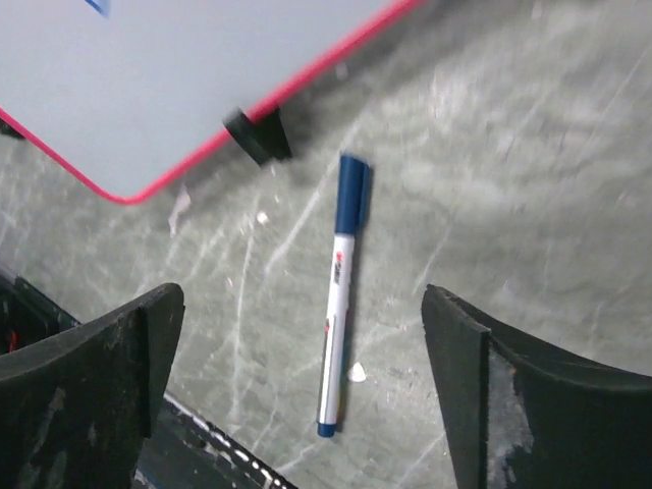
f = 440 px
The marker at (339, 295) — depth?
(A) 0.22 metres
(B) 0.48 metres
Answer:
A
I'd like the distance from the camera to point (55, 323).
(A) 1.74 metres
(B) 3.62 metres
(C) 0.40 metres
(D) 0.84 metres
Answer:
C
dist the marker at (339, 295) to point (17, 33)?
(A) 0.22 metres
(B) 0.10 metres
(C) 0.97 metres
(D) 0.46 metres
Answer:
A
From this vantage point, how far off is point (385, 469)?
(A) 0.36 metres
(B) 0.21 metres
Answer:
B
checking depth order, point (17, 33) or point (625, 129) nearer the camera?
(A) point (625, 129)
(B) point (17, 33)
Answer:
A
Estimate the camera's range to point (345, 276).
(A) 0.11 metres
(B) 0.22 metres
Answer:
B
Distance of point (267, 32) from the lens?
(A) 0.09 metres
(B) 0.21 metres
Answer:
B
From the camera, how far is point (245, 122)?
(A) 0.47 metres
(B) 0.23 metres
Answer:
B
